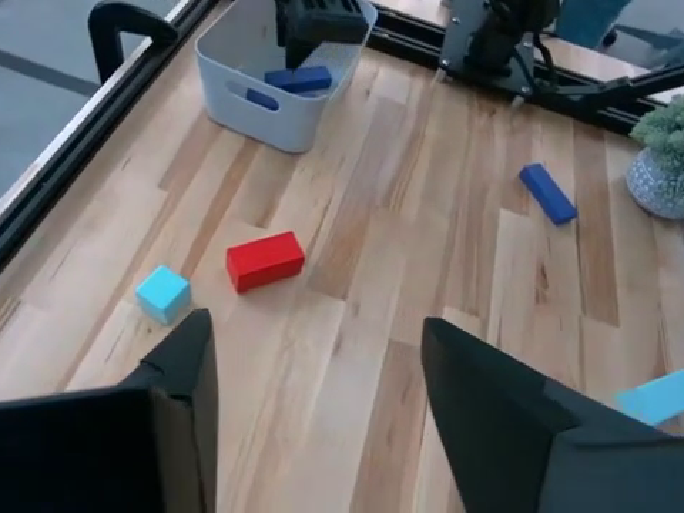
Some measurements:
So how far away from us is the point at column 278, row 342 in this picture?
approx. 37.6 cm

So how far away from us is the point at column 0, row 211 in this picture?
approx. 36.9 cm

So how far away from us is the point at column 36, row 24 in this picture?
approx. 174.2 cm

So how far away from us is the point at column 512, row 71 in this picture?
approx. 61.8 cm

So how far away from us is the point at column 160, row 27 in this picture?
approx. 50.1 cm

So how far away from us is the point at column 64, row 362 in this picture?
approx. 33.1 cm

